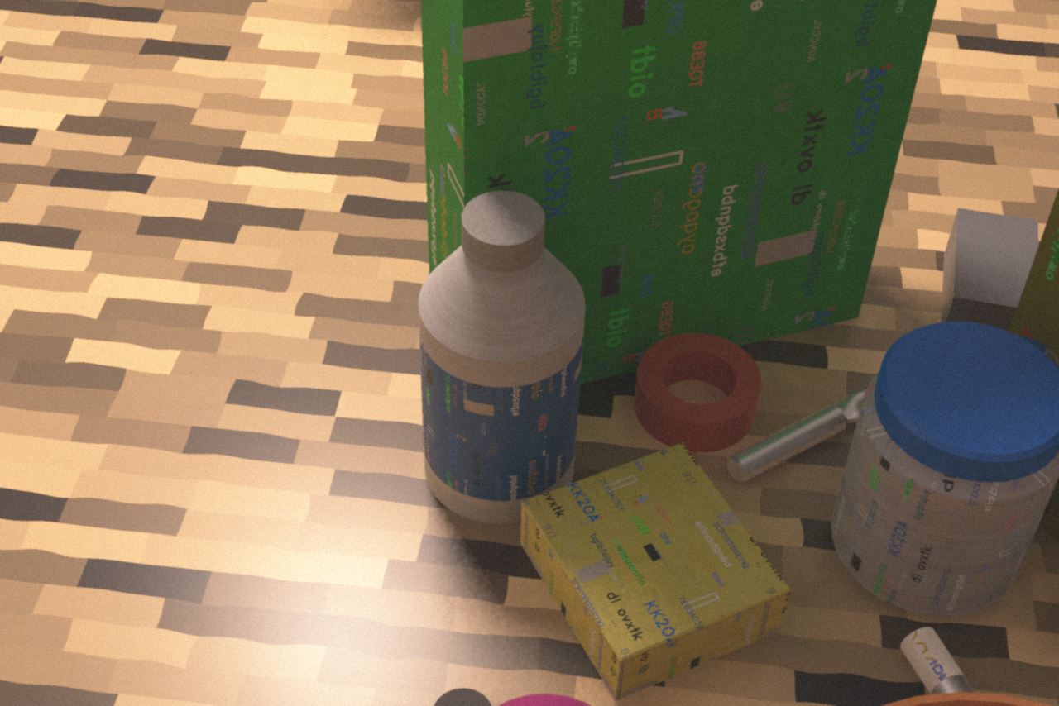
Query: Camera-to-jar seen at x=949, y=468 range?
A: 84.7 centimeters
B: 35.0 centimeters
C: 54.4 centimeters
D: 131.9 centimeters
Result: C
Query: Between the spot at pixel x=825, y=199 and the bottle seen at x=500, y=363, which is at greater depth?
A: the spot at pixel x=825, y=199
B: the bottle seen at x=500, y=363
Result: A
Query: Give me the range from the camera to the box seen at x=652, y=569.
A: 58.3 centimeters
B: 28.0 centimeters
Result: A
